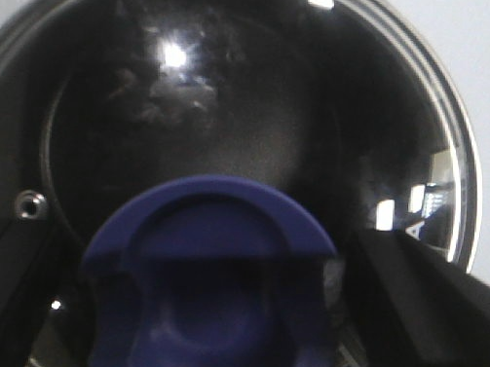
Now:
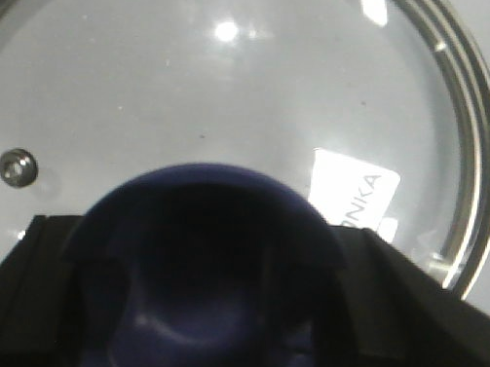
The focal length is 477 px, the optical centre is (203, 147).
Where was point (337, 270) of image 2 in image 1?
on the gripper
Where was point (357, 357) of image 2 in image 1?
on the gripper
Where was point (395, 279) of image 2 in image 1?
on the gripper
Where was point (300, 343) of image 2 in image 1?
moved
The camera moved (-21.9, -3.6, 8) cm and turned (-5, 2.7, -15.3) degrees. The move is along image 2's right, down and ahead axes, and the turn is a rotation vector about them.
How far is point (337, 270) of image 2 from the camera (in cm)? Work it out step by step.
In image 1: it moves with the camera, so can't triangulate
Estimated depth ≈ 9.4 cm
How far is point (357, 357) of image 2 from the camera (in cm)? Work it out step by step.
In image 1: it moves with the camera, so can't triangulate
Estimated depth ≈ 7.9 cm
